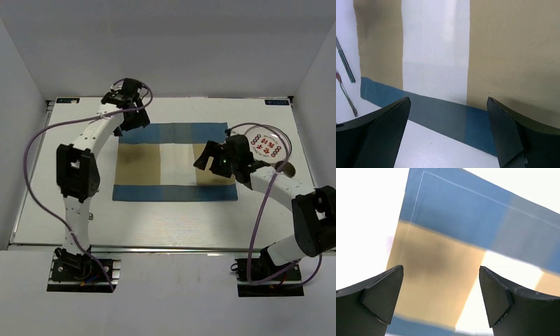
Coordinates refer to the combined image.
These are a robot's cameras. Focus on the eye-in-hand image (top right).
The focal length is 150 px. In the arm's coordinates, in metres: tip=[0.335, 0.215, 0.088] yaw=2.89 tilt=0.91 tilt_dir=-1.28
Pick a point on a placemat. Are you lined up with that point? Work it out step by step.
Placemat: pixel (513, 49)
Going straight down, the gripper lands at: (477, 90)
Offset right in the image ≈ 0.046 m
Offset up in the image ≈ 0.055 m
Image right, in the arm's axes = (cos(yaw), sin(yaw)) = (cos(2.89), sin(2.89)) = (-0.969, 0.249)
Image up, in the arm's axes = (-sin(yaw), cos(yaw)) = (-0.249, -0.969)
Move = offset right · image right + offset up · image up = 0.046 · (-0.969, 0.249) + 0.055 · (-0.249, -0.969) = (-0.058, -0.042) m
Target = tip + move = (0.335, 0.215) + (-0.058, -0.042) = (0.277, 0.173) m
Distance to move = √((-0.058)² + (-0.042)²) = 0.072 m
Lined up (within 0.02 m)? 0.072 ≥ 0.02, so no
